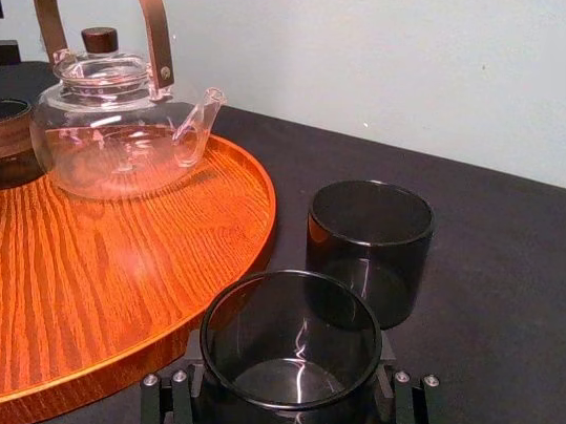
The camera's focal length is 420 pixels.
Q: Verify: point <440, 366> has smaller depth from the camera than point <244, 57>.
A) Yes B) No
A: A
Q: What's the as-the-crow-flies distance from point <322, 410> to point <140, 270>?
A) 9.2 centimetres B) 16.3 centimetres
A: B
Q: What's the camera depth reading for point <437, 310>?
A) 23.8 centimetres B) 60.7 centimetres C) 14.9 centimetres D) 38.0 centimetres
A: A
Q: How do point <372, 284> and point <322, 410> compare, which is closer to the camera?
A) point <322, 410> B) point <372, 284>
A: A
Q: Please estimate how far point <223, 34> lies from point <440, 366>.
A) 45.5 centimetres B) 97.3 centimetres C) 10.0 centimetres D) 21.3 centimetres
A: A
Q: I'd like to know which is nearer the camera: point <140, 270> or point <223, 34>.
A) point <223, 34> B) point <140, 270>
A: B
